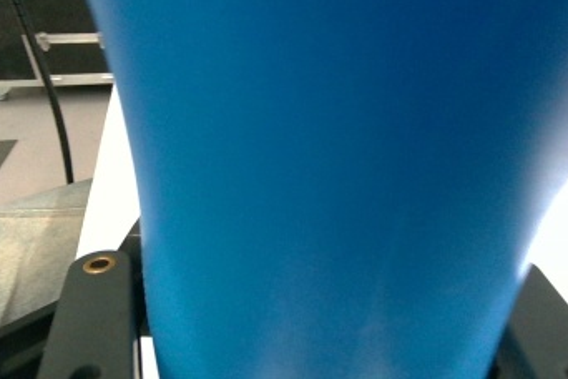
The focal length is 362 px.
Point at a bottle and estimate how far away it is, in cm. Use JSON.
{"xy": [343, 162], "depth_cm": 4.4}
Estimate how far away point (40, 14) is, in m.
1.798
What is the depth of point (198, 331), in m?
0.066
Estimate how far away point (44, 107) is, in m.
1.973
